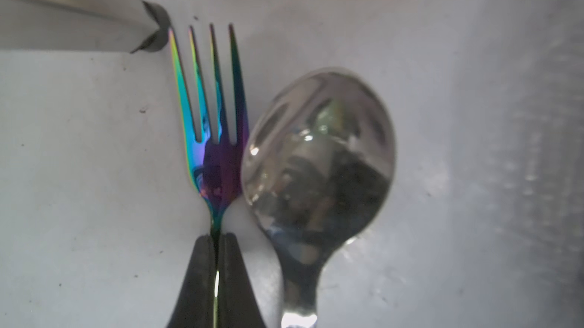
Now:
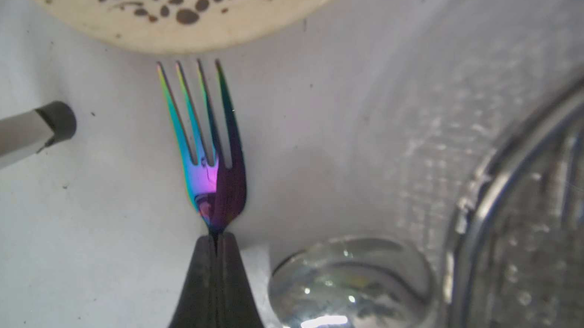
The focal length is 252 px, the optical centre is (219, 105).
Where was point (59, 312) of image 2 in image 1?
[114, 267]
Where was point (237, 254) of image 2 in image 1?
on the gripper
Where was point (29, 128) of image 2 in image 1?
[141, 13]
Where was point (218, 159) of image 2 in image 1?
moved
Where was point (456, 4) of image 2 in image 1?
out of view
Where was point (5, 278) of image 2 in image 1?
[47, 226]
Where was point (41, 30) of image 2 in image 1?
out of view
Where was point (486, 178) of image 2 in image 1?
out of view
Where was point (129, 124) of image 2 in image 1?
[243, 31]
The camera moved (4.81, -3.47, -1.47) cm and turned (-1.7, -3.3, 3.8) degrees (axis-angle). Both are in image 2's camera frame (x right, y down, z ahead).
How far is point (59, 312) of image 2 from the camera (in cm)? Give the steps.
In image 1: (114, 267)
Lens distortion: small, but non-square pixels can throw off triangulation
Estimated depth ≈ 13.2 cm
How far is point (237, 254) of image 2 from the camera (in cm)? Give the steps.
In image 1: it moves with the camera, so can't triangulate
Estimated depth ≈ 8.2 cm
